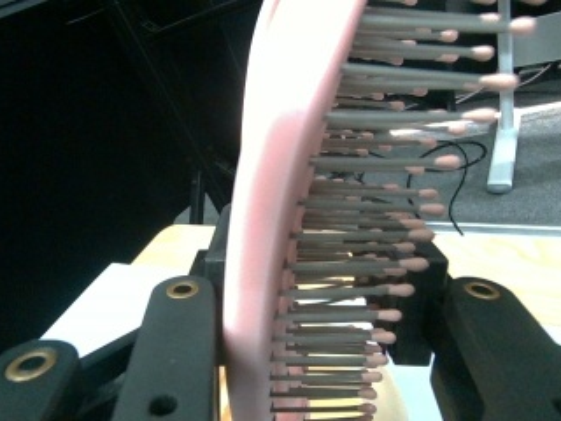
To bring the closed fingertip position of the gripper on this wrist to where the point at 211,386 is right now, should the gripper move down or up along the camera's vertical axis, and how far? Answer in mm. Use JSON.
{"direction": "down", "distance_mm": 17}

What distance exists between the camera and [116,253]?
1.237 m

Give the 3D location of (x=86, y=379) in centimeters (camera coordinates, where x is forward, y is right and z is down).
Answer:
(6.1, -3.2, 2.8)

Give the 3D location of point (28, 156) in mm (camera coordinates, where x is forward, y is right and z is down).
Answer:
(984, -665, -141)

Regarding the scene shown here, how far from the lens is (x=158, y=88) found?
3.970 feet

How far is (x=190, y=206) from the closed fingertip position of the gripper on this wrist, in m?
1.424

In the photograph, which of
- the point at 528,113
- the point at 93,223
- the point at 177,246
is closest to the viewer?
the point at 177,246

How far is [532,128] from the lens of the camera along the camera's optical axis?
1.411 meters

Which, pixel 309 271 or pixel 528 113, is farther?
pixel 528 113

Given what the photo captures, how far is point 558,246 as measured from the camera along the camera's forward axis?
300mm

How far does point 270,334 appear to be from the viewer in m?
0.067

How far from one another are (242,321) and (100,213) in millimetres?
1241

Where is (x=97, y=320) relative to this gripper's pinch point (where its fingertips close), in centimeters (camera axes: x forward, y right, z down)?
(27.8, -19.7, 10.8)

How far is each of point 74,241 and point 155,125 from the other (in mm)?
479

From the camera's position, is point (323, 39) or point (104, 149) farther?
point (104, 149)

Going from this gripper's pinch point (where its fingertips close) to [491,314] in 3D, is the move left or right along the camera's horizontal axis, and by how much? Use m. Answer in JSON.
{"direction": "right", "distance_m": 0.031}

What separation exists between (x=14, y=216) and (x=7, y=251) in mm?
92

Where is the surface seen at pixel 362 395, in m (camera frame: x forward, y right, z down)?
(0.082, 0.018, 0.040)

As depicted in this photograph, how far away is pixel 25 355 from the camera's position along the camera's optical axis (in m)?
0.058

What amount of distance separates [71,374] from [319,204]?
0.048 meters

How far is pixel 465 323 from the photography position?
0.215ft

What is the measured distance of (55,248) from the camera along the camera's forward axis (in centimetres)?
106.2

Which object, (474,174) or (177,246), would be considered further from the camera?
(474,174)

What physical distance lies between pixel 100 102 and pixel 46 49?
19.5 cm

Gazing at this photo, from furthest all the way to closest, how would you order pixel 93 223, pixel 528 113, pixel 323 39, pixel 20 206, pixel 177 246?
pixel 528 113 → pixel 93 223 → pixel 20 206 → pixel 177 246 → pixel 323 39

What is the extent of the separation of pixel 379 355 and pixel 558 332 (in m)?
0.215

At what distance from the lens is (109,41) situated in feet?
3.769
